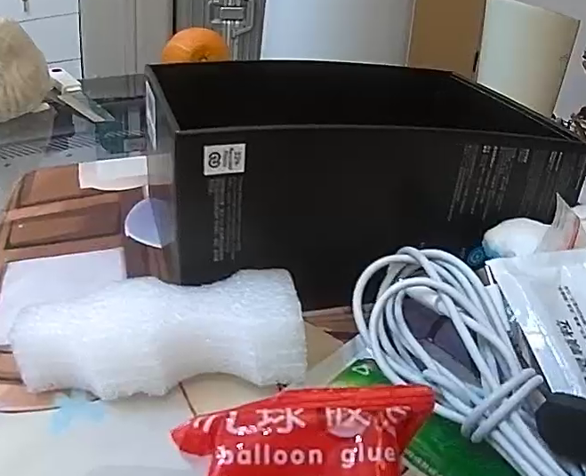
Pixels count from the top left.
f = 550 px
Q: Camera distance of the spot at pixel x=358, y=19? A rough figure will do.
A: about 463 mm
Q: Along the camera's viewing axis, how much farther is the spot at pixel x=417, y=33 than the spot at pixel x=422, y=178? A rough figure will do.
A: about 2203 mm
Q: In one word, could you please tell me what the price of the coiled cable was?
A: Unknown
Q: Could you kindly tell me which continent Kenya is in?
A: It is in Africa.
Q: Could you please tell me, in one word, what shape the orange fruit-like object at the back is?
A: Round
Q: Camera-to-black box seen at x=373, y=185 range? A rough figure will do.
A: about 190 mm
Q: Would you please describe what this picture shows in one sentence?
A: It shows a cluttered table with an open black box, a piece of white foam, a coiled white cable, a red packet labelled "balloon glue" and an orange in the background.
